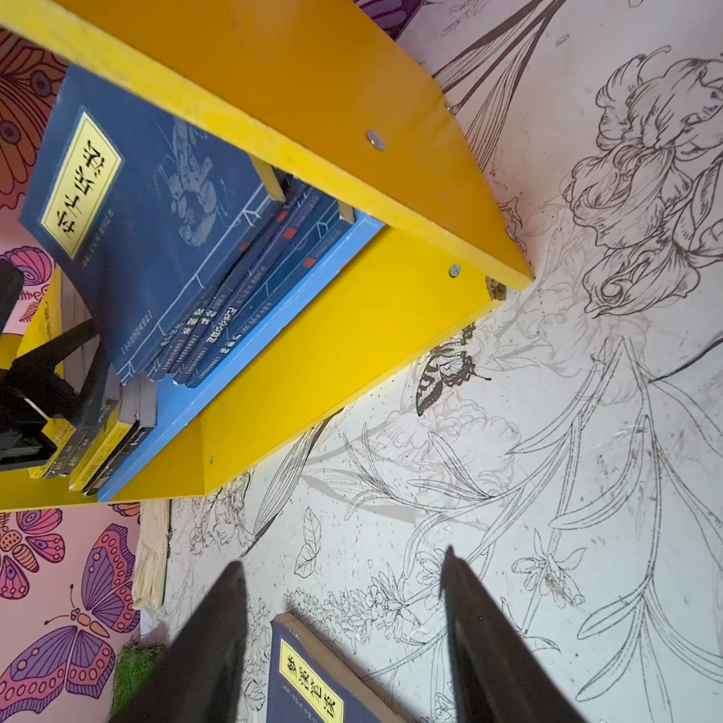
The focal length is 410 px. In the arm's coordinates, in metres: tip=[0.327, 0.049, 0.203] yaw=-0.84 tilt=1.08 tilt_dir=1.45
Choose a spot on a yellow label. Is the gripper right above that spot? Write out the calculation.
Yellow label: pixel (90, 167)
Going straight down, the gripper lands at: (621, 518)
Offset right in the picture ~ -0.162 m
Offset up in the picture ~ 0.179 m
Picture right, in the arm's axes = (cos(yaw), sin(yaw)) = (cos(-0.84), sin(-0.84)) = (0.667, -0.745)
Picture up, in the arm's axes = (-sin(yaw), cos(yaw)) = (0.745, 0.667)
Move = offset right * picture right + offset up * picture up = -0.162 * (0.667, -0.745) + 0.179 * (0.745, 0.667) = (0.025, 0.240) m
New position = tip + move = (0.327, 0.049) + (0.025, 0.240) = (0.352, 0.289) m
Distance to move = sqrt(0.025**2 + 0.240**2) = 0.241 m
Lined up (within 0.02 m)? 0.241 >= 0.02, so no
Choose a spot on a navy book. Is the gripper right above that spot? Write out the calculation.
Navy book: pixel (150, 202)
Going straight down, the gripper lands at: (621, 518)
Offset right in the picture ~ -0.129 m
Offset up in the picture ~ 0.152 m
Picture right, in the arm's axes = (cos(yaw), sin(yaw)) = (cos(-0.84), sin(-0.84)) = (0.667, -0.745)
Picture up, in the arm's axes = (-sin(yaw), cos(yaw)) = (0.745, 0.667)
Move = offset right * picture right + offset up * picture up = -0.129 * (0.667, -0.745) + 0.152 * (0.745, 0.667) = (0.027, 0.197) m
New position = tip + move = (0.327, 0.049) + (0.027, 0.197) = (0.354, 0.246) m
Distance to move = sqrt(0.027**2 + 0.197**2) = 0.199 m
Lined up (within 0.02 m)? 0.199 >= 0.02, so no
